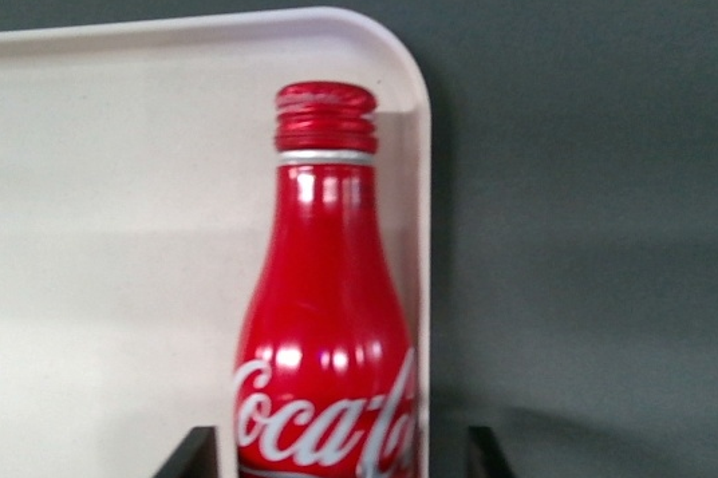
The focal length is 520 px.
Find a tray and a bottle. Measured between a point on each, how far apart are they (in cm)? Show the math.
Tray: at (103, 158), depth: about 18.8 cm
Bottle: at (324, 379), depth: about 12.7 cm
Offset across the image: about 10.9 cm
Depth offset = 18.8 - 12.7 = 6.1 cm
Total distance = sqrt(offset across the image^2 + depth offset^2) = sqrt(10.9^2 + 6.1^2) = 12.5 cm
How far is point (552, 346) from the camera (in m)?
0.170
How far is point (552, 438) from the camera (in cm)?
17.3
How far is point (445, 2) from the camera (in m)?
0.164
